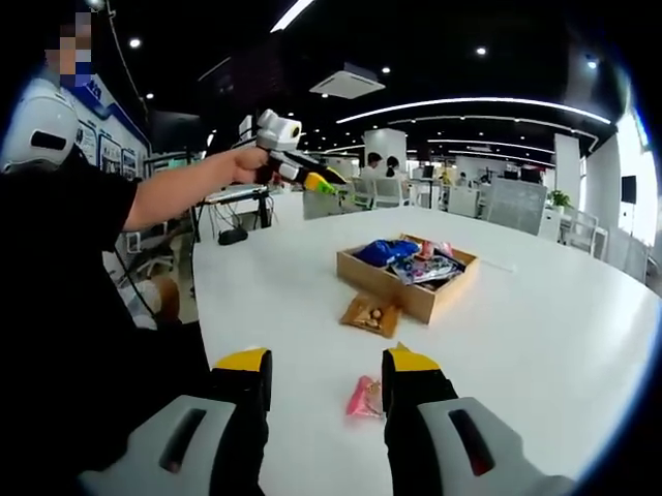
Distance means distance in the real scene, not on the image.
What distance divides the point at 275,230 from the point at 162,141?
1244mm

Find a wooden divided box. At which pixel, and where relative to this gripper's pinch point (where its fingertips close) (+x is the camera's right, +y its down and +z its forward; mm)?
(364, 277), offset (49, -14, 220)

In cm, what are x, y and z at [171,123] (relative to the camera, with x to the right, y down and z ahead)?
(-114.4, -94.2, 107.3)

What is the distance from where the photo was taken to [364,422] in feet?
0.46

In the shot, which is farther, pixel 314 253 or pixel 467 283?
pixel 314 253

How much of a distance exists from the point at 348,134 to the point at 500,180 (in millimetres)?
4827

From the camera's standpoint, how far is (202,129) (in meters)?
1.27

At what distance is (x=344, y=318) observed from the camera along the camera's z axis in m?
0.27

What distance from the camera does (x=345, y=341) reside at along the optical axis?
240 mm

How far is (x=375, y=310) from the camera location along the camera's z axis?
11.05 inches

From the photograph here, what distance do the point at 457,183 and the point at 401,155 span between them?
1658 mm

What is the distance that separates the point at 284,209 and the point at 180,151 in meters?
1.18

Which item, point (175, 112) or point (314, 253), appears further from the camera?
point (175, 112)

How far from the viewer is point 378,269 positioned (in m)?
0.32

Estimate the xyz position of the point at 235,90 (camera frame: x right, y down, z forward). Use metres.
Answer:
(-0.415, -0.729, 0.714)

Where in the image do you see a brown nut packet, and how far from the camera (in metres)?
(373,312), 0.276 metres

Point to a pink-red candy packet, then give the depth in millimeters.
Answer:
(364, 397), 148 millimeters

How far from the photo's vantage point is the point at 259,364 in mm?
84

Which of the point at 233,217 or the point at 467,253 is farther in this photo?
the point at 233,217

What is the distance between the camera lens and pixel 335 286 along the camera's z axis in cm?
36.8
